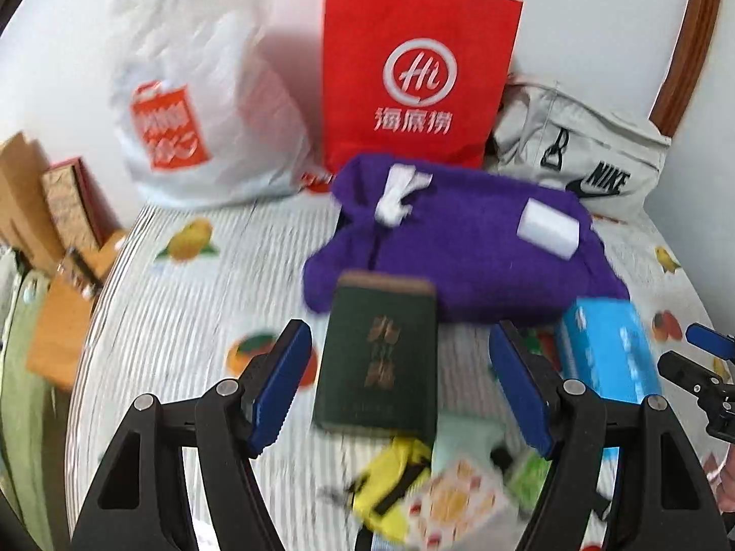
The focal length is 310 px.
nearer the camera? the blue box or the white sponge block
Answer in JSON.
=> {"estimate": "blue box"}
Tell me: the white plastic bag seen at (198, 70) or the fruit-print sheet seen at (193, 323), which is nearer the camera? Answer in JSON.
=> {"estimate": "white plastic bag"}
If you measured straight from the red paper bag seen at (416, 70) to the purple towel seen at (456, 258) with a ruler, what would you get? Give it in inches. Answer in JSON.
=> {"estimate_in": 8.7}
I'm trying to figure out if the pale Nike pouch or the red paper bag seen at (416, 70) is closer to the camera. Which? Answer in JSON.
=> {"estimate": "red paper bag"}
